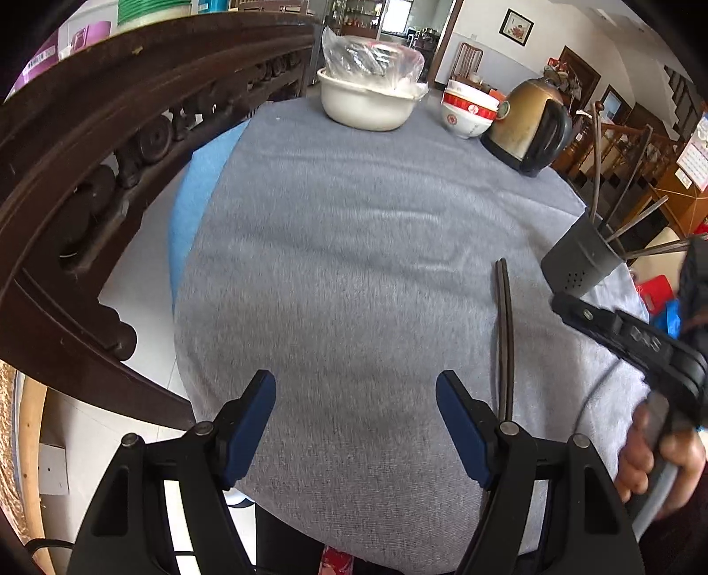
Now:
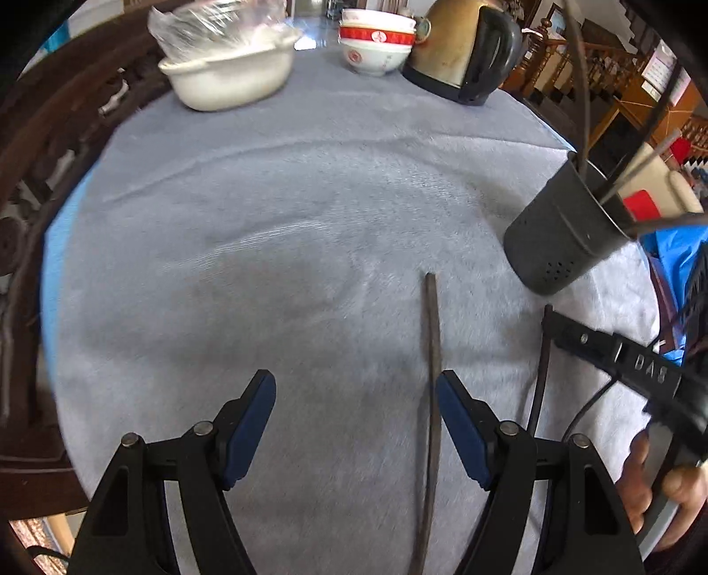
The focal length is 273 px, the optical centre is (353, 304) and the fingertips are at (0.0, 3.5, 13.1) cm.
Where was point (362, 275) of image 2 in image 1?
[462, 253]
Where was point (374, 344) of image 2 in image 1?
[469, 289]
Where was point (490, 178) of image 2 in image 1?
[535, 227]
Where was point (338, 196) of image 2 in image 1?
[447, 208]
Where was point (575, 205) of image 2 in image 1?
[586, 237]
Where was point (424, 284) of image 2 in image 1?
[495, 267]
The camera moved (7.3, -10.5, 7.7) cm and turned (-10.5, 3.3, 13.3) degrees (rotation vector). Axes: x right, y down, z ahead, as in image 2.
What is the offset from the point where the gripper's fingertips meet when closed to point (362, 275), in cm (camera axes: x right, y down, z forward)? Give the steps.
In image 1: (462, 253)
Lens distortion: too large to triangulate
Estimated depth ≈ 17.8 cm
Right of the camera = (x − centre x) × depth / focal length = (362 − 353) × 17.8 / 273 = 0.6 cm
Down from the camera = (y − centre y) × depth / focal length = (275 − 304) × 17.8 / 273 = -1.9 cm
From the fingertips = (right, down, depth) − fingertips = (0.6, -1.9, 17.8) − (0.0, 3.5, 13.1) = (0.6, -5.4, 4.7) cm
If I closed now, would that point be between the fingertips? no
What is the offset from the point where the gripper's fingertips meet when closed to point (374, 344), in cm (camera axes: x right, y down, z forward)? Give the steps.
In image 1: (469, 289)
Lens distortion: small
Without the rotation = (469, 289) rotated by (10.5, -3.3, -13.3) degrees = (442, 214)
Shift in y = 214 − 344 = -130 px
Pixels from centre = 214 − 304 = -90 px
Depth = (focal length × move down − pixels from centre × move ahead) / shift = (273 × (-10.5) − (-90) × 7.7) / (-130) = (-2866.5 − (-693)) / (-130) = -2173.5 / (-130) = 16.7 cm
Right of the camera = (x − centre x) × depth / focal length = (374 − 353) × 16.7 / 273 = 1.3 cm
Down from the camera = (y − centre y) × depth / focal length = (344 − 304) × 16.7 / 273 = 2.4 cm
From the fingertips = (right, down, depth) − fingertips = (1.3, 2.4, 16.7) − (0.0, 3.5, 13.1) = (1.3, -1.1, 3.6) cm
If I closed now, would that point be between the fingertips? no
